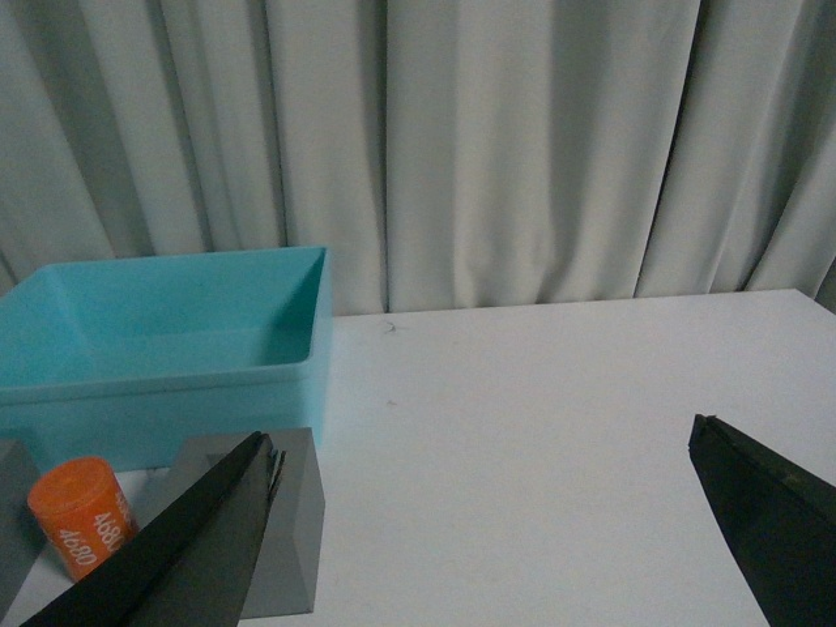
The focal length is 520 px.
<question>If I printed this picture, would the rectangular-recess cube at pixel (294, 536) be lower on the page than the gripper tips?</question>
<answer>yes</answer>
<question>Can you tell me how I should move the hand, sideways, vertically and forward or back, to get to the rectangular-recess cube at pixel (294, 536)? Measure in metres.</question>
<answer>0.079 left, 0.187 down and 0.119 forward</answer>
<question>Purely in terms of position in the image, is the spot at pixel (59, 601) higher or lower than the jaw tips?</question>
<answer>lower</answer>
